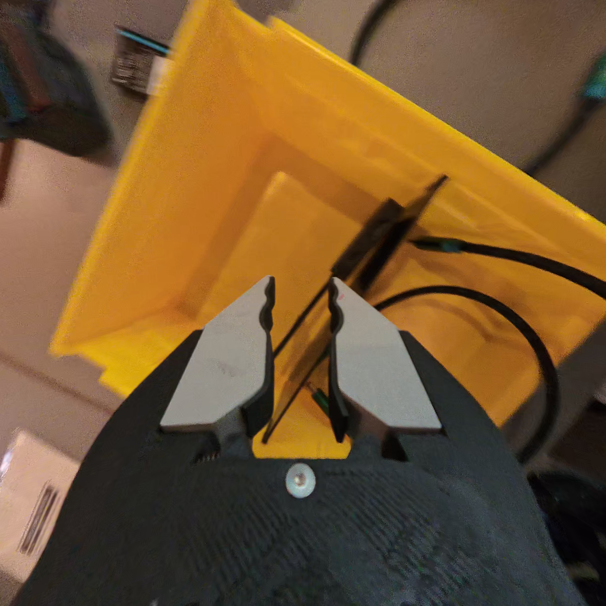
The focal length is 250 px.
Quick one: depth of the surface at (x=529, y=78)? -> 191mm, roughly.
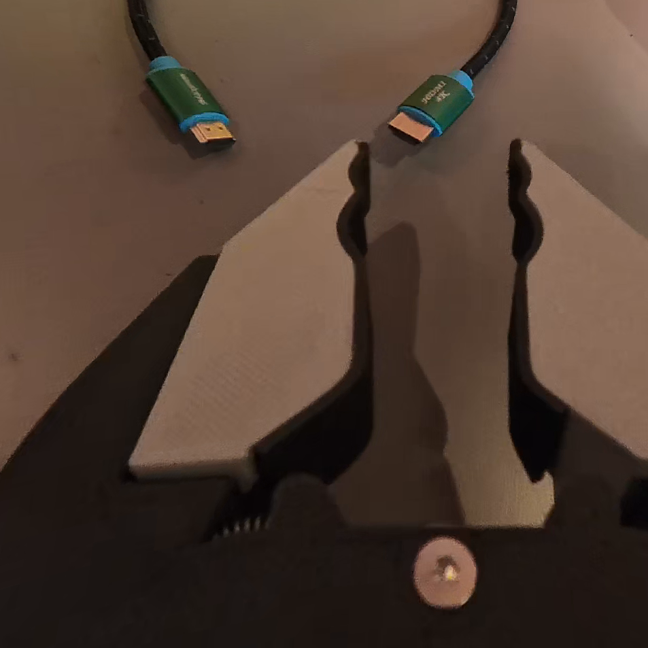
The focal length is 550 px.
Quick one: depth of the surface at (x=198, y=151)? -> 206mm, roughly.
